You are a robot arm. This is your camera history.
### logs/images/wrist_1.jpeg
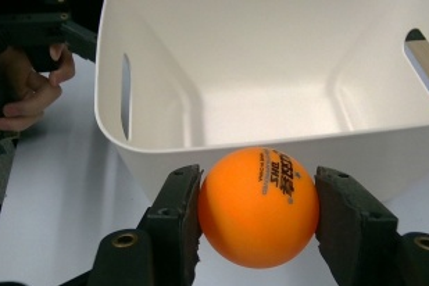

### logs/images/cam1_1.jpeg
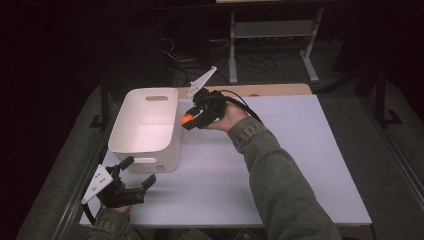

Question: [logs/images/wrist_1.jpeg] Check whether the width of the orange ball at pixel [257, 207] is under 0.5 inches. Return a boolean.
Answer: false

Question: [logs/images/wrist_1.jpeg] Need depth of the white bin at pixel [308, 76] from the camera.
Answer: around 14 inches

